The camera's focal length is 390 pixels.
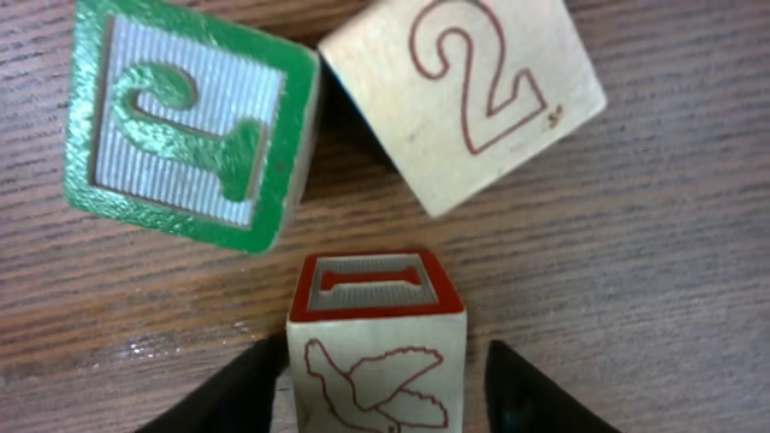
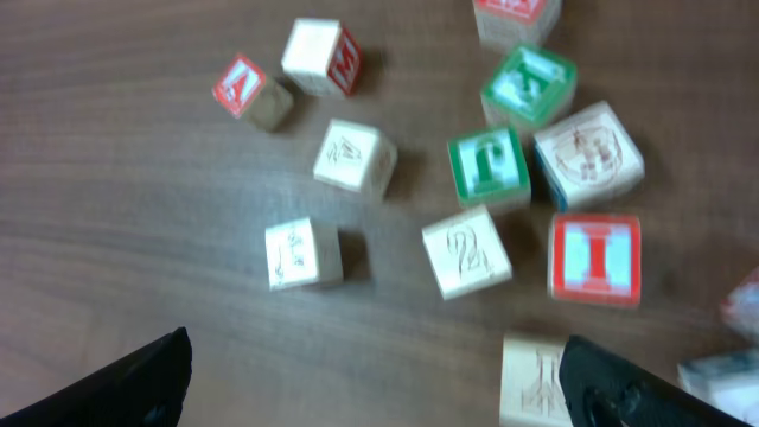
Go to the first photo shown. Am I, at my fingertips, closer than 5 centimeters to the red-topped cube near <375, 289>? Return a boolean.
True

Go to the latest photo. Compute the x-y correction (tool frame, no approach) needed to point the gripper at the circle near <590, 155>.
Adjust 8.5 centimeters to the right and 2.8 centimeters up.

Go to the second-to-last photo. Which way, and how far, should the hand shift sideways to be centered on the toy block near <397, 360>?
0.3 centimeters to the right, approximately.

